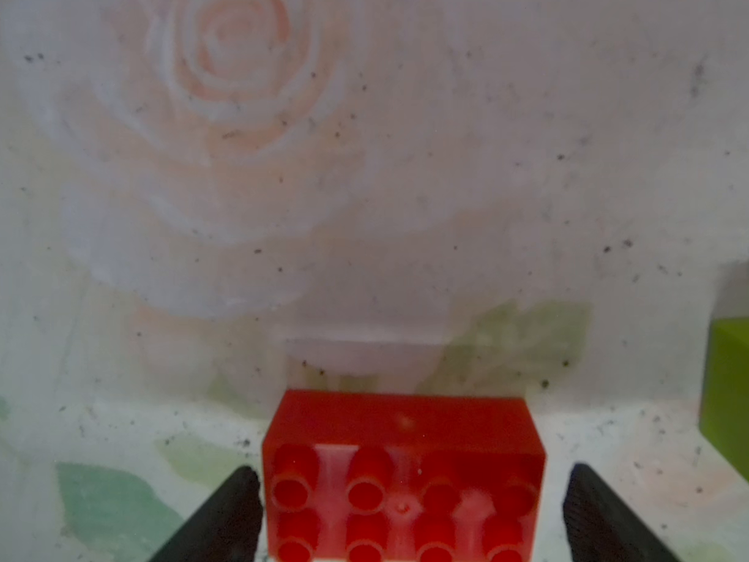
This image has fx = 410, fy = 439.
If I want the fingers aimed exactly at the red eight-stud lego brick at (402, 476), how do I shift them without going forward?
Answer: left: 0.1 in, then up: 0.2 in
